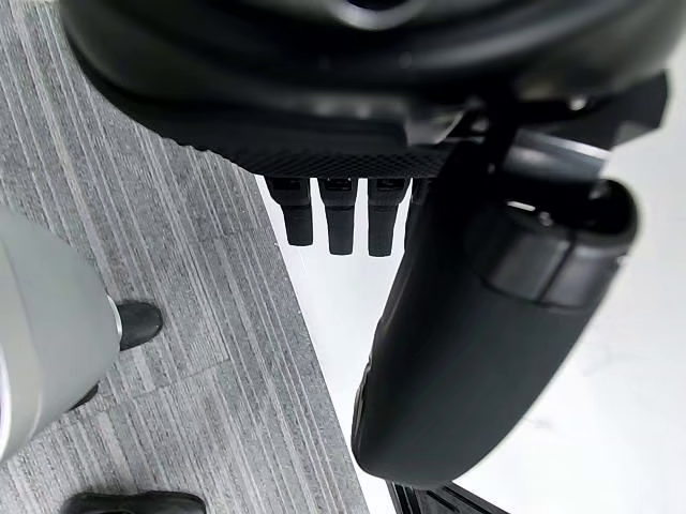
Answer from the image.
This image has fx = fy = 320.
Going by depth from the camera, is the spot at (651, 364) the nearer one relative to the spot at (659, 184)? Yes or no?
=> no
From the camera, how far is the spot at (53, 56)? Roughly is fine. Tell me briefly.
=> Somewhere near 0.49 m.
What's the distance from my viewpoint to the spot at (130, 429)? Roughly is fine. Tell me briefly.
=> Close to 0.48 m.
